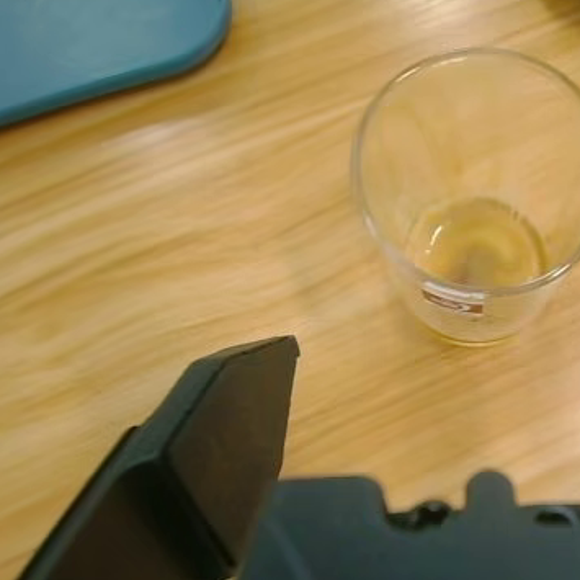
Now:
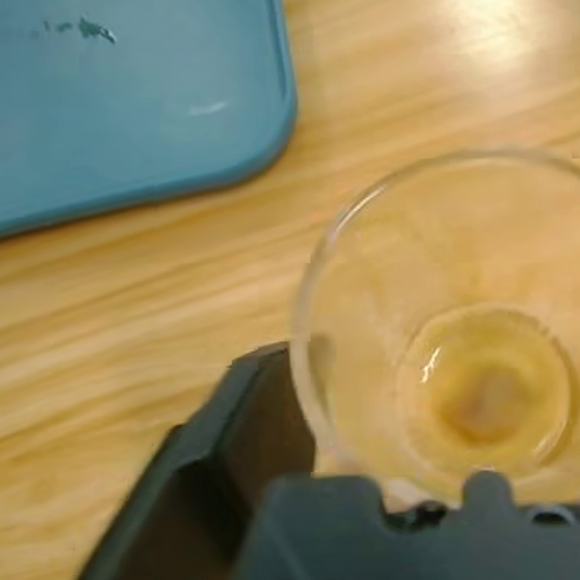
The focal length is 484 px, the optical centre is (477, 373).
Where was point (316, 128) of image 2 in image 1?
[249, 24]
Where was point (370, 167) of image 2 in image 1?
[298, 54]
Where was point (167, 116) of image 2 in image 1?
[120, 21]
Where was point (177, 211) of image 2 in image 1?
[136, 99]
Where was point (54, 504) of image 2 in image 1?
[62, 338]
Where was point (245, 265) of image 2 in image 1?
[201, 140]
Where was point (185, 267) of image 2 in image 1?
[149, 144]
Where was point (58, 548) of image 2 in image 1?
[70, 371]
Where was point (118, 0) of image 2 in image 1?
out of view
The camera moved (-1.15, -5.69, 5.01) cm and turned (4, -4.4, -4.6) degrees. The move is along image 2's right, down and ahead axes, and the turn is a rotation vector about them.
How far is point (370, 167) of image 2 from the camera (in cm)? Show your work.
Same point in image 1: (298, 54)
Lens distortion: small
Corrected for the turn = (298, 54) rotated by (-4, 4.4, 4.6) degrees = (369, 96)
Disparity in y = 96 - 167 = -71 px
Pixels from centre = 96 - 373 = -277 px
Depth = (focal length · move down - pixels from centre · move ahead) / disparity = (484 · (-5.69) - (-277) · 5.01) / (-71) = (-2753.96 - (-1387.77)) / (-71) = -1366.19 / (-71) = 19.2 cm
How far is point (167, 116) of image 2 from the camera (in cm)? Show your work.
Same point in image 1: (120, 21)
Lens distortion: too large to triangulate
Depth ≈ 19.0 cm
